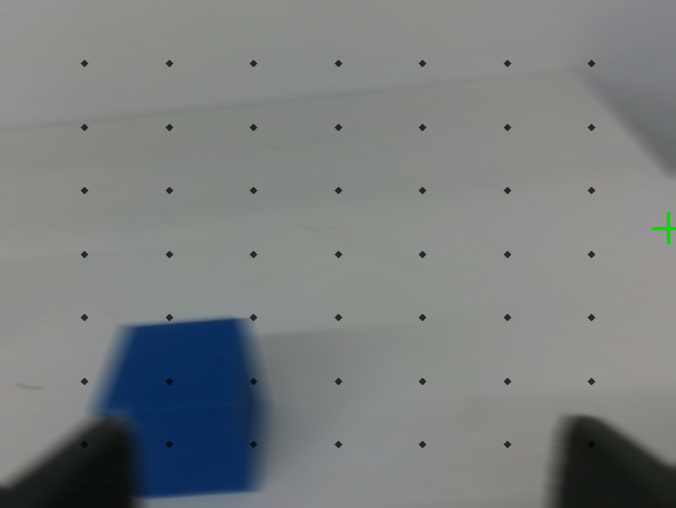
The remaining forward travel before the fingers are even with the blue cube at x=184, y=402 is 5 inches.
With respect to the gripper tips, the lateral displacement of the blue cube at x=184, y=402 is 2 inches to the left.
